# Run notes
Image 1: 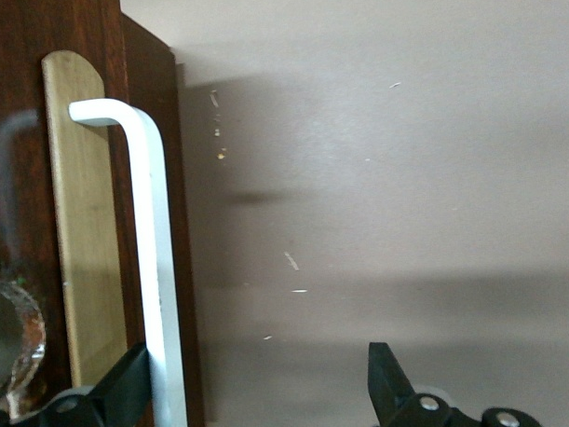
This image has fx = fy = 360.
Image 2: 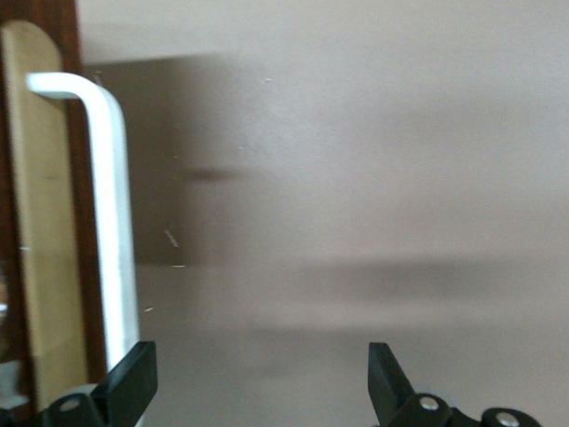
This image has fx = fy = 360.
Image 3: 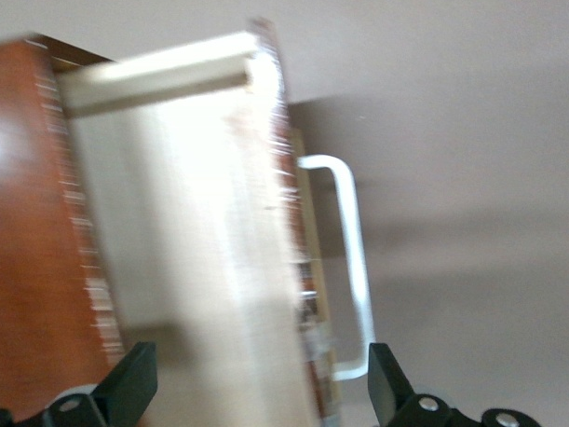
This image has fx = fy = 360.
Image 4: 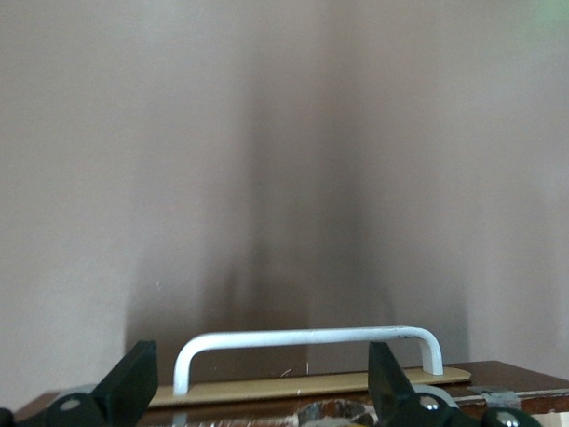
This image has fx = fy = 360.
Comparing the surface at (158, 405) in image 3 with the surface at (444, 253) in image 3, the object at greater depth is the surface at (444, 253) in image 3.
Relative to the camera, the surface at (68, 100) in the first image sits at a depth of 15.0 centimetres.
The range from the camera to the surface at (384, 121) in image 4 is 41.8 centimetres.
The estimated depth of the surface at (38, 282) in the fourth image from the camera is 32.5 centimetres.
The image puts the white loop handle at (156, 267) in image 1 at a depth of 13.6 centimetres.
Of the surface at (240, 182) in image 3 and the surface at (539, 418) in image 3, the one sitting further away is the surface at (539, 418) in image 3.
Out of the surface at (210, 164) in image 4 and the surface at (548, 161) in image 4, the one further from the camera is the surface at (548, 161) in image 4.
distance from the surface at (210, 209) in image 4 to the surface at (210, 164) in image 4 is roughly 4.6 centimetres
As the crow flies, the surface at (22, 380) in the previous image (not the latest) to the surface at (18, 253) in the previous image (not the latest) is 9.2 centimetres.
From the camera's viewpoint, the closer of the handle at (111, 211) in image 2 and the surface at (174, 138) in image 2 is the handle at (111, 211) in image 2.
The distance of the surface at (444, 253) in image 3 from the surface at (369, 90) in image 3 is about 19.0 centimetres.
